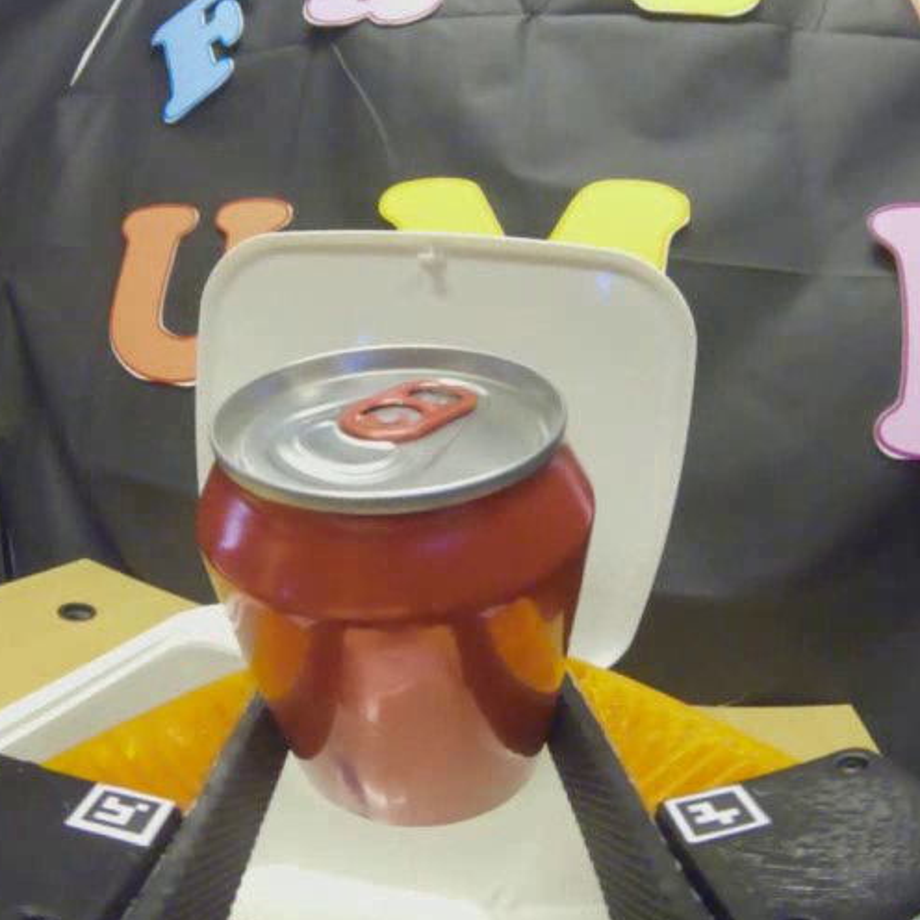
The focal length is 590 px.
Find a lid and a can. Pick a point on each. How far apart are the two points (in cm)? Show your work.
Lid: at (371, 429), depth ≈ 8.8 cm
Can: at (396, 507), depth ≈ 7.5 cm
Gap in the image plane ≈ 1.2 cm
Depth gap = 8.8 - 7.5 = 1.3 cm
Total distance = √(gap in the image plane² + depth gap²) = √(1.2² + 1.3²) = 1.8 cm
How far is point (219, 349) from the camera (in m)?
0.233
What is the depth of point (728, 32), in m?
0.514
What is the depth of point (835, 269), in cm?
48.0
